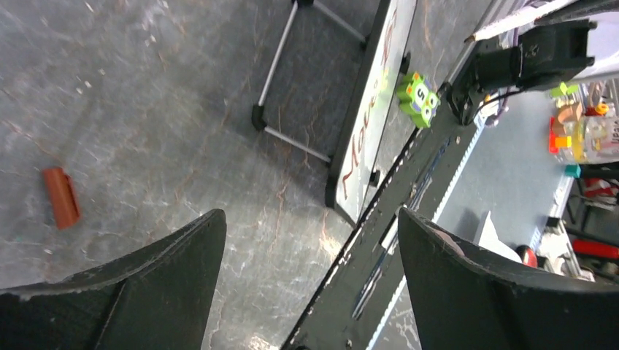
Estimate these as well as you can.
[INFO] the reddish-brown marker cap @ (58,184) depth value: 21.5 cm
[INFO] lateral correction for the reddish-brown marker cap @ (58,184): Left: 17.4 cm
